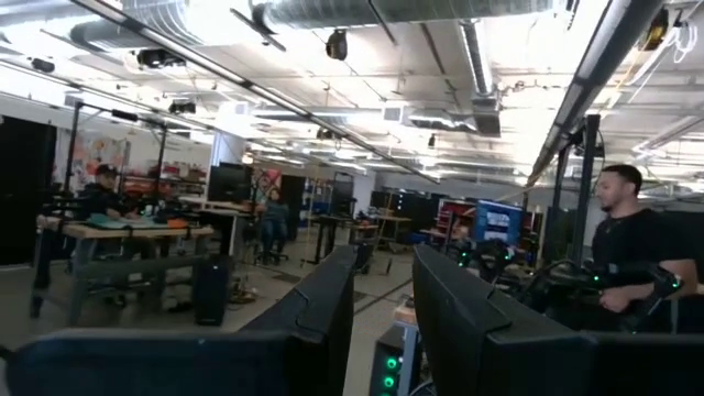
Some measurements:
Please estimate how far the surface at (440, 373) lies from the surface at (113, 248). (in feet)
12.0 ft
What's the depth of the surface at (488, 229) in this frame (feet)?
10.0 ft
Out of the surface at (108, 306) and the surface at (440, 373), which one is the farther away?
the surface at (108, 306)
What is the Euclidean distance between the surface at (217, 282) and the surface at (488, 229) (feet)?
8.3 ft
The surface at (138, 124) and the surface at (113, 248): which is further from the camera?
the surface at (138, 124)
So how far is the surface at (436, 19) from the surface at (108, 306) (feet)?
12.3 ft
